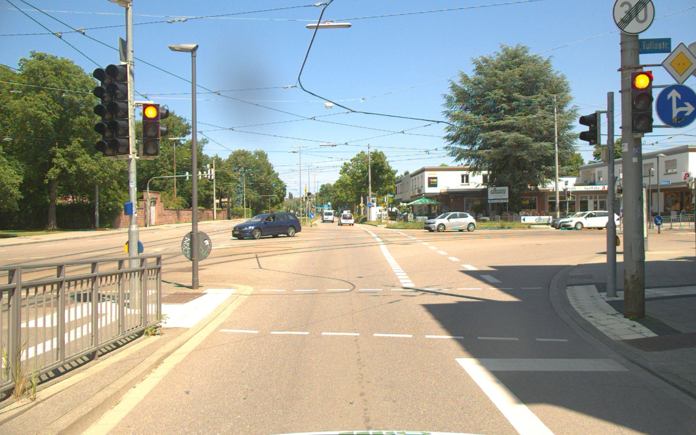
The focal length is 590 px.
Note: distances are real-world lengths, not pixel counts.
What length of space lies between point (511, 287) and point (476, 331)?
440cm

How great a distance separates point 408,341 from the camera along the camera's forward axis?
7.14 metres

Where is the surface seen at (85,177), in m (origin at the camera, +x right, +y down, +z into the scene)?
(-22.84, -2.94, 49.88)

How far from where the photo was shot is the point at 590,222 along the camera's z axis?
4659cm

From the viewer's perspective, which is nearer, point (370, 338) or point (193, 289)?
point (370, 338)

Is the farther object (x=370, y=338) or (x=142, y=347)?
(x=370, y=338)

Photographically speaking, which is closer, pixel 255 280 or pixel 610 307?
pixel 610 307

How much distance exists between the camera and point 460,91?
2597 inches

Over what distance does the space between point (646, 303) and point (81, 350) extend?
8.19 metres

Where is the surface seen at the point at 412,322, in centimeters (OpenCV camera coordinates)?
(83, 147, 833)

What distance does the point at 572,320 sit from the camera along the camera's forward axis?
28.0 feet

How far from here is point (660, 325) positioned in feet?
25.5

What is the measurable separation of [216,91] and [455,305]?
13.3 meters

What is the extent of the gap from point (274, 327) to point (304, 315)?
1066 millimetres

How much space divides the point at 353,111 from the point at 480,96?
140 feet

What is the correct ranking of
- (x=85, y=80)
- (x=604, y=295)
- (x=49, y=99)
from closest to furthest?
(x=604, y=295), (x=49, y=99), (x=85, y=80)

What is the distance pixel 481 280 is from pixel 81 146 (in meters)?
43.5

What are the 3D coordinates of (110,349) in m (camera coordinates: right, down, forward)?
(-2.71, 1.44, 6.53)

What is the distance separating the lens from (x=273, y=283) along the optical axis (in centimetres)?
1283

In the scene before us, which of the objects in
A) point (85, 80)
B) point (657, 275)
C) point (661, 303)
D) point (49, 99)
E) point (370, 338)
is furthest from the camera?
point (85, 80)

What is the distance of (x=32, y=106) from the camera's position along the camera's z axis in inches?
1757

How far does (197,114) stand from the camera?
11.8 metres

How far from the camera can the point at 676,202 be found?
6090 centimetres
